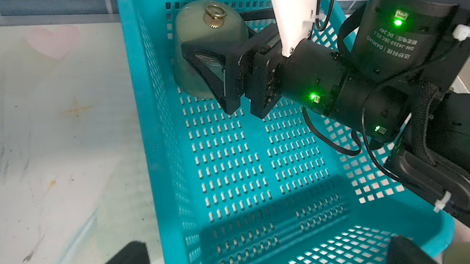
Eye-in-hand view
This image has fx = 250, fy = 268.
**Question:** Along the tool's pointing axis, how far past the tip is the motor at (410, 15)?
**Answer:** 7.8 centimeters

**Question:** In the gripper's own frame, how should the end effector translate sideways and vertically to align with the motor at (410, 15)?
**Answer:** 7.7 centimeters to the right, 6.5 centimeters up

